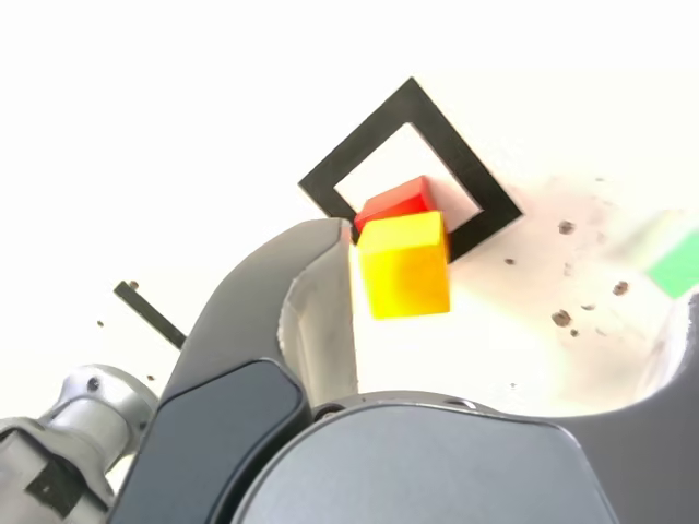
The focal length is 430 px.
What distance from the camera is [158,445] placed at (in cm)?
6.2

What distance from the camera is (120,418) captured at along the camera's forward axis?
15.30 inches

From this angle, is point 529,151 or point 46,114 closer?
point 529,151

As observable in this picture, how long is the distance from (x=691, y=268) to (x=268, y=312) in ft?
0.92

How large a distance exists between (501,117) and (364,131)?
79mm

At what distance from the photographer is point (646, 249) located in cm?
25.3

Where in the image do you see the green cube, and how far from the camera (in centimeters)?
(677, 266), 25.4 centimeters

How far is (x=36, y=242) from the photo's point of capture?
35.0cm

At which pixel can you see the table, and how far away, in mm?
(164,131), 283 mm

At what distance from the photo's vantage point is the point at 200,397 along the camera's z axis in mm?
68

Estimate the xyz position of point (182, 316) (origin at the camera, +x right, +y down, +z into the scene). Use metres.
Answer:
(-0.135, 0.044, 0.351)

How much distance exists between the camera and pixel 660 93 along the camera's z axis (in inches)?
8.58

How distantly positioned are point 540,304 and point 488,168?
0.10 meters

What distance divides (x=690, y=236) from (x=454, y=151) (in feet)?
0.48

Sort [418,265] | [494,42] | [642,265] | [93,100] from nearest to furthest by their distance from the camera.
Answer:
[418,265] → [494,42] → [642,265] → [93,100]

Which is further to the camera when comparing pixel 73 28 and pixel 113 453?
pixel 113 453

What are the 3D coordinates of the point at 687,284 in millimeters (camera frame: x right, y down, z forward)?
(208, 13, 257)

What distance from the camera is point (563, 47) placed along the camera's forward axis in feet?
0.71

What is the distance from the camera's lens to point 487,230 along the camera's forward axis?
0.27 meters
